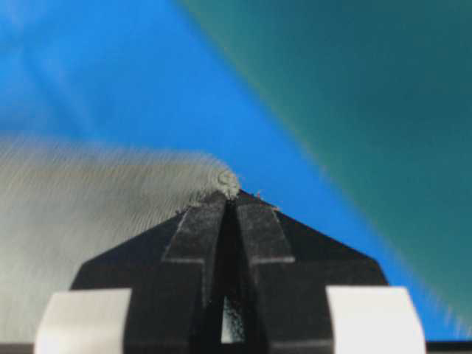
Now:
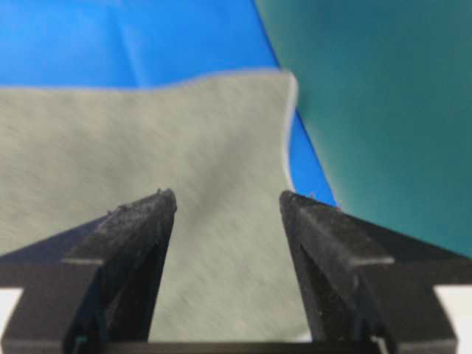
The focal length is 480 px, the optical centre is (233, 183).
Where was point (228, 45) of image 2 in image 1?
[153, 39]
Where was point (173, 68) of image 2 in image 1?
[107, 83]
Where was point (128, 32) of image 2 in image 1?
[55, 65]
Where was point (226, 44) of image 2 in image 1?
[151, 39]
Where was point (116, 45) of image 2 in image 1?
[47, 82]
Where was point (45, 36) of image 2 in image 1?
out of view
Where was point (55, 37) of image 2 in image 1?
out of view
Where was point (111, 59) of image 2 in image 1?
[47, 98]
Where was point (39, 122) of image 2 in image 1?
out of view
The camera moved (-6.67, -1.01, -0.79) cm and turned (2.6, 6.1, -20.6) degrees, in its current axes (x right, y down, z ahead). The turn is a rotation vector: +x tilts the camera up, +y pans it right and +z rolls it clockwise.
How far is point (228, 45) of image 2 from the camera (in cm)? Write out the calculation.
Same point in image 1: (153, 39)
Lens distortion: small
Corrected for the turn = (153, 39) rotated by (-2.6, -6.1, 20.6) degrees = (155, 32)
Disparity in x = 155 − 228 = -73 px
Pixels from centre = 155 − 233 = -78 px
Depth = (focal length × move right − pixels from centre × move ahead) / disparity = (480 × (-6.67) − (-78) × (-0.79)) / (-73) = (-3201.6 − 61.62) / (-73) = -3263.22 / (-73) = 44.7 cm
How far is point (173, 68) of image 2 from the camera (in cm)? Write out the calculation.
Same point in image 1: (107, 83)
Lens distortion: small
Corrected for the turn = (107, 83) rotated by (-2.6, -6.1, 20.6) degrees = (94, 55)
Disparity in x = 94 − 173 = -79 px
Pixels from centre = 94 − 233 = -139 px
Depth = (focal length × move right − pixels from centre × move ahead) / disparity = (480 × (-6.67) − (-139) × (-0.79)) / (-79) = (-3201.6 − 109.81) / (-79) = -3311.41 / (-79) = 41.9 cm
